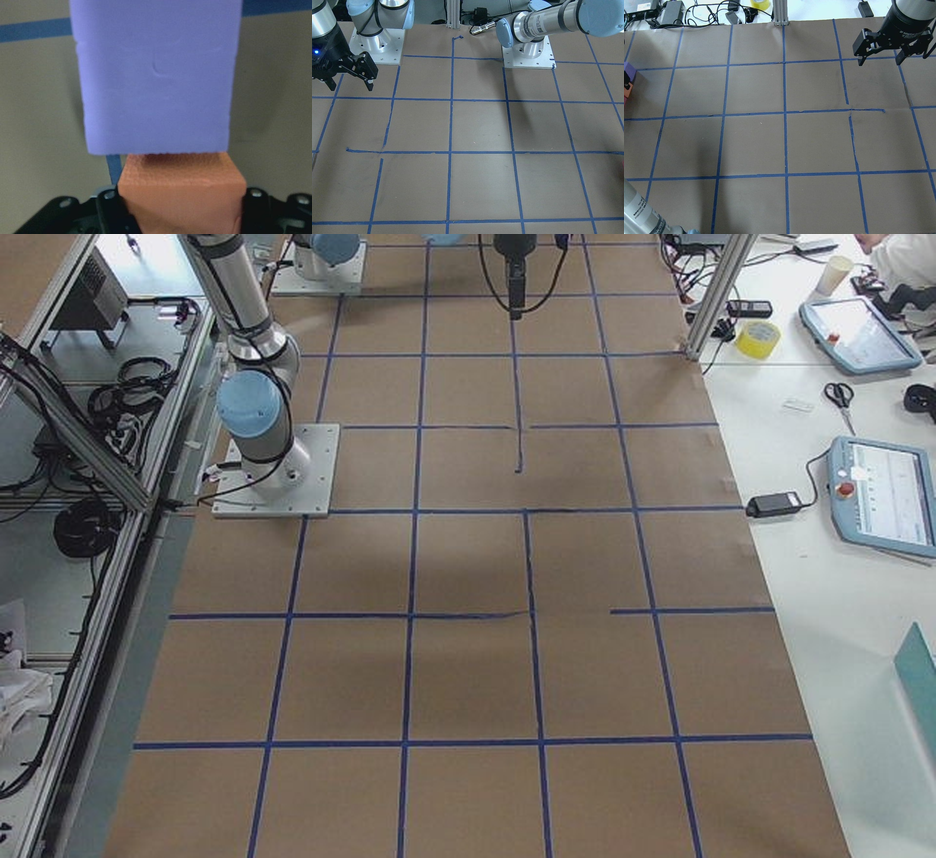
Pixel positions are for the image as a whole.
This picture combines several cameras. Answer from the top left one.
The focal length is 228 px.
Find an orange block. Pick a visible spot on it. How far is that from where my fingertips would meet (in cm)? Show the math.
Where the fingertips would meet: at (176, 171), depth ≈ 15.9 cm
Orange block: at (182, 187), depth ≈ 9.9 cm
Forward = object depth − fingertip depth = 9.9 − 15.9 = -6.0 cm
Right of the fingertips ≈ -0.2 cm
Down from the fingertips ≈ -0.7 cm
Total distance = √(forward² + right² + down²) = √((-6.0)² + (-0.2)² + (-0.7)²) = 6.0 cm
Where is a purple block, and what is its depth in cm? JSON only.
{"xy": [156, 73], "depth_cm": 8.4}
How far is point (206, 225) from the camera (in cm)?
10.3
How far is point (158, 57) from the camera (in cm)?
8.2
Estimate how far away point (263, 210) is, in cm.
9.8
